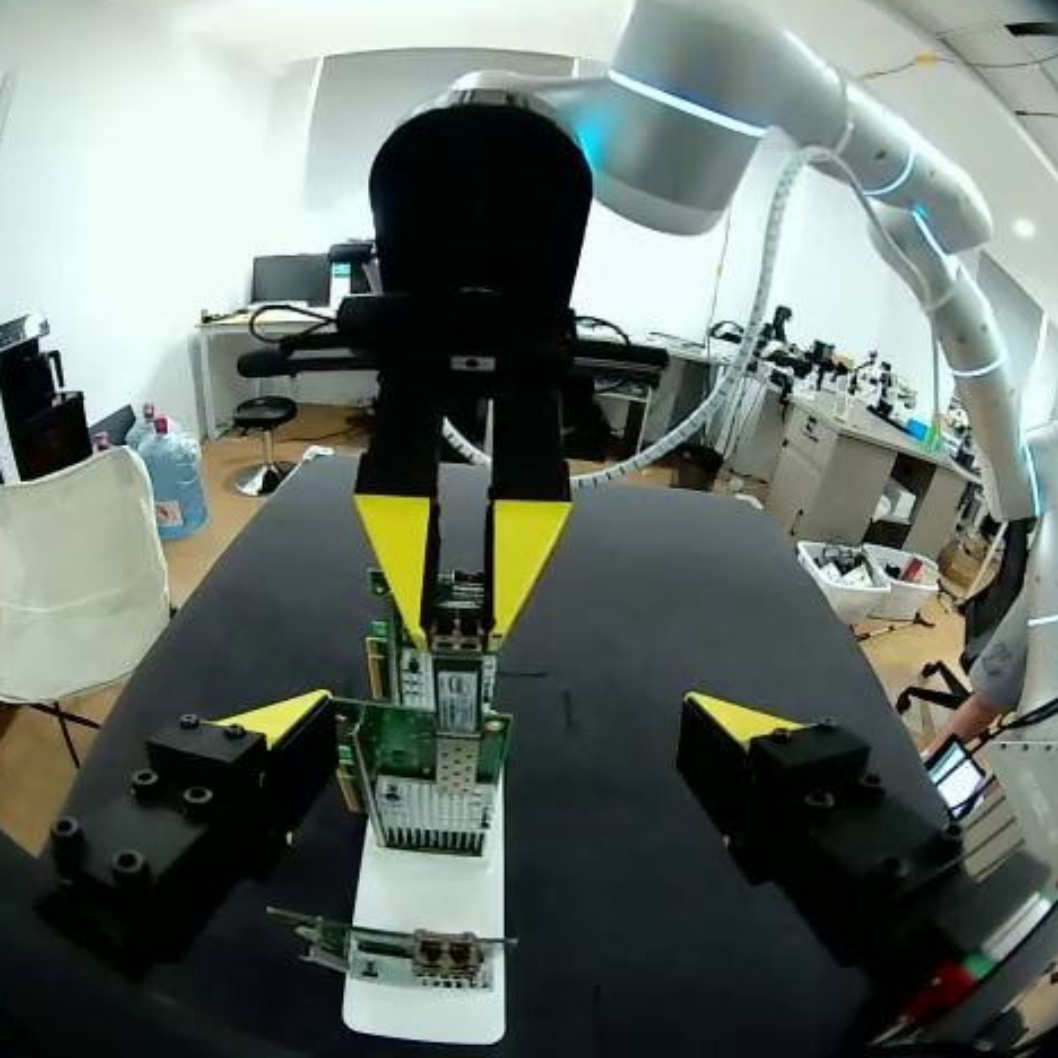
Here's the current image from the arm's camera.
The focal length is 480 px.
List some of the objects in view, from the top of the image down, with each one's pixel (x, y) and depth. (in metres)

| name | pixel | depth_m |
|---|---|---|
| black computer monitor | [297, 279] | 2.561 |
| black stool | [263, 414] | 1.859 |
| large water bottle | [172, 460] | 1.519 |
| white storage bin | [903, 602] | 1.567 |
| white storage bin | [851, 604] | 1.526 |

